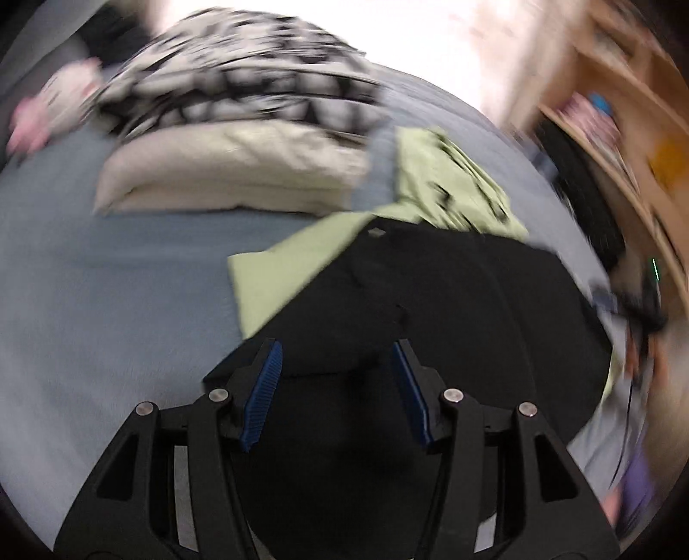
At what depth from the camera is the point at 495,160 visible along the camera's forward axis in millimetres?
582

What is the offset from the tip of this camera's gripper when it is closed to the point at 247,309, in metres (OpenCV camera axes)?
(-0.063, -0.011, 0.044)

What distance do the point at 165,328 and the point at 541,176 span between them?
1.111 meters

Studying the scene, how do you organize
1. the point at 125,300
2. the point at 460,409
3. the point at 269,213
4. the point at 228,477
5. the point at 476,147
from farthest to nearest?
1. the point at 476,147
2. the point at 269,213
3. the point at 125,300
4. the point at 460,409
5. the point at 228,477

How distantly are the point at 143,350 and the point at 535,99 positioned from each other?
183.1 centimetres

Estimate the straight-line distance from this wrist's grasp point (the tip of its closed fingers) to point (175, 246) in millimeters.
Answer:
160

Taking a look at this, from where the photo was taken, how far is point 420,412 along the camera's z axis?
0.070 metres

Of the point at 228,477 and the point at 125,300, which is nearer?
the point at 228,477

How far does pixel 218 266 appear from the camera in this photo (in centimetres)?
19.3

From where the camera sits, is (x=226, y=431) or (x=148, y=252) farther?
(x=148, y=252)

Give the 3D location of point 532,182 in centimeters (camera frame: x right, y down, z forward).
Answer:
(59.9, -28.7, 62.7)

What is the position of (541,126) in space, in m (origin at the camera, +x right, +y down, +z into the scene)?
(1.129, -0.828, 0.984)

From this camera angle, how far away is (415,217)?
27.8cm

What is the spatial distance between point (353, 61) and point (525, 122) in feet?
5.131

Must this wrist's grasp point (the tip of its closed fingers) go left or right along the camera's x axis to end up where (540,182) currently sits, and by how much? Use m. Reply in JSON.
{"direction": "right", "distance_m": 0.692}

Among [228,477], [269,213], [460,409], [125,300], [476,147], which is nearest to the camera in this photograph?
[228,477]

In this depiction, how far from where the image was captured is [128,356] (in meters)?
0.130

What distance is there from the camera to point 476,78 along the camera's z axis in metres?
1.000

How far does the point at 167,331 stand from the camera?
0.494 feet

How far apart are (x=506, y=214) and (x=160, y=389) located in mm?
487

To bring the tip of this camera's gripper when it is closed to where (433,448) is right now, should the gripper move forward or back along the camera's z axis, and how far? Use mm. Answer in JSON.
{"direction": "back", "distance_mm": 70}

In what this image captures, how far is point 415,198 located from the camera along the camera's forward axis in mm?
287

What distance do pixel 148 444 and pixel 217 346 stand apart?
4.59 inches

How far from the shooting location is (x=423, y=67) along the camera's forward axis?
102.2cm

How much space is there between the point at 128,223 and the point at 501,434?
0.957 ft

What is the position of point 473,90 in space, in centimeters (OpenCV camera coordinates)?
(73.4, -101.1, 105.9)

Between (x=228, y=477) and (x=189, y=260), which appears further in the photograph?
(x=189, y=260)
